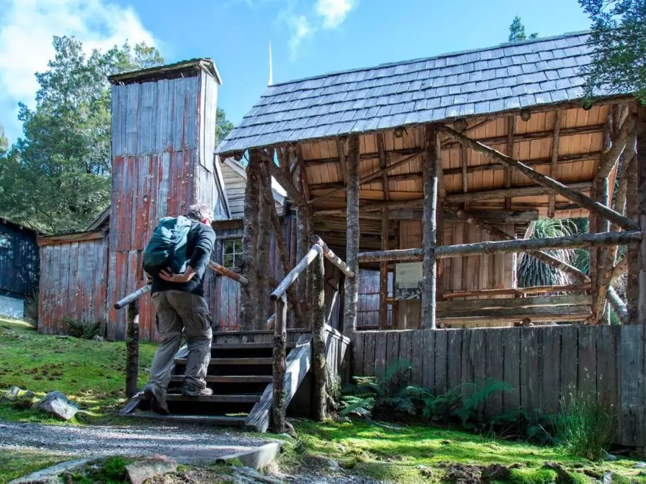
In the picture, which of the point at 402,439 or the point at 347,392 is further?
the point at 347,392

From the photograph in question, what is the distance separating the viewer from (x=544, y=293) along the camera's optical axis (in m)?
15.8

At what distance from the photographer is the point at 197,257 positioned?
249 inches

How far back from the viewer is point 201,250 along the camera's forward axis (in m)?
6.35

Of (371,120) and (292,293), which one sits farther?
(292,293)

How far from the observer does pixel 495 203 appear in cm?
1339

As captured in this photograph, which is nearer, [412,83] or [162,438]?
[162,438]

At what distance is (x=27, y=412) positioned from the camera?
621 cm

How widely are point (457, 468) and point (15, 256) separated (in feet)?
78.9

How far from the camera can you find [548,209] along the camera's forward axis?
1296 cm

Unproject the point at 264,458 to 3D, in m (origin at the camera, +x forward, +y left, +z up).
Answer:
(4.64, 0.41, -1.50)

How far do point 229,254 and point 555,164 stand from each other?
26.4ft

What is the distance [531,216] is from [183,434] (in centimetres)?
945

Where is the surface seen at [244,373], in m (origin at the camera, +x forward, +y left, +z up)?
(7.59, 0.89, -1.49)

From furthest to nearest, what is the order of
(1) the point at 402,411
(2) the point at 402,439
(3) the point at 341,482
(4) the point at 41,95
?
1. (4) the point at 41,95
2. (1) the point at 402,411
3. (2) the point at 402,439
4. (3) the point at 341,482

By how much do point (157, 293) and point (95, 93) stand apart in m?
31.0

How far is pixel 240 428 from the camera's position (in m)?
5.99

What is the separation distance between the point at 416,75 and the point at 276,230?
3.55 meters

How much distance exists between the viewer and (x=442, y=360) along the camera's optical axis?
835 cm

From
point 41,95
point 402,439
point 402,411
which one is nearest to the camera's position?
point 402,439

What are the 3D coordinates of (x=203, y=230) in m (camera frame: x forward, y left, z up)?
(6.51, 1.16, 0.11)

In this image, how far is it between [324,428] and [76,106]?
3134 cm

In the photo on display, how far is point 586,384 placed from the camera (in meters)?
7.60
